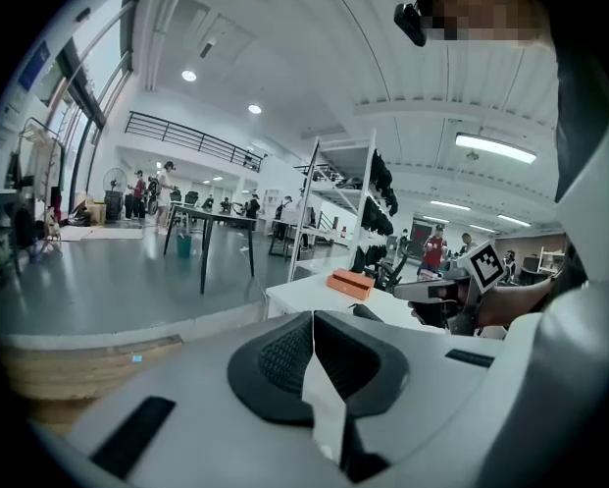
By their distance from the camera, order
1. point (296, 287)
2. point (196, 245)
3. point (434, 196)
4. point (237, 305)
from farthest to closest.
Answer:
point (434, 196) → point (196, 245) → point (237, 305) → point (296, 287)

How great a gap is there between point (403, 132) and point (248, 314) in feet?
10.691

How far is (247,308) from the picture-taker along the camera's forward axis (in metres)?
1.203

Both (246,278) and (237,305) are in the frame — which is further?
(246,278)

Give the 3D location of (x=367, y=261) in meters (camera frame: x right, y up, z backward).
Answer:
(0.673, -0.193, -1.509)

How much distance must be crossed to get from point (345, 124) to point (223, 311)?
2.671 meters

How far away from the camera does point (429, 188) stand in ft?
10.728

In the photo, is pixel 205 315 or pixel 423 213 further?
pixel 423 213

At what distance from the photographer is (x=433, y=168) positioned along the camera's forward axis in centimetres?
237.4

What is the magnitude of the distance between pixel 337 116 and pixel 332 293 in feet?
7.181

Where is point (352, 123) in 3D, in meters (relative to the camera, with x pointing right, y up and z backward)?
(0.674, 1.713, -1.677)

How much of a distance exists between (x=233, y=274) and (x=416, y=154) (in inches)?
149.81

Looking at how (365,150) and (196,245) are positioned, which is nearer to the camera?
(365,150)

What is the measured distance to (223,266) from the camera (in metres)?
1.936

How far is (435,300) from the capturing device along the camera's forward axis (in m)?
0.180

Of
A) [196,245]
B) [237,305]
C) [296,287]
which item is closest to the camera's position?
[296,287]

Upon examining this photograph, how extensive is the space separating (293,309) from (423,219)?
17.654 feet

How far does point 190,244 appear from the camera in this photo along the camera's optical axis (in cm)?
193.4

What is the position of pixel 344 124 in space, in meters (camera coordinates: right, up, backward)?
(0.572, 1.728, -1.729)

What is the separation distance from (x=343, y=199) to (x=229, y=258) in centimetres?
197.7

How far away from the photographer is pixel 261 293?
152.1 cm

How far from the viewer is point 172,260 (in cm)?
163.7

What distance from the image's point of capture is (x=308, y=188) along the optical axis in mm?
1395
